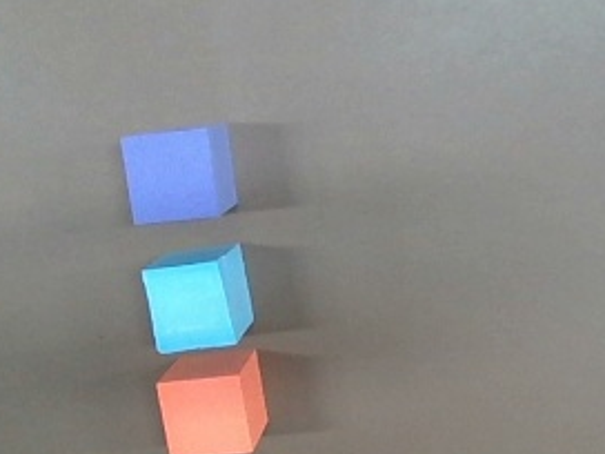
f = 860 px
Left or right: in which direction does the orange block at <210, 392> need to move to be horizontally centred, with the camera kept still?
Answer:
right
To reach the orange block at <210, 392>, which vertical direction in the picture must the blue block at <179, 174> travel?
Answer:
down
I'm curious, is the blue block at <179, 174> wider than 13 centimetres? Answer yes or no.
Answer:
no
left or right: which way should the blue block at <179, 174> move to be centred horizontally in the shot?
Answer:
right
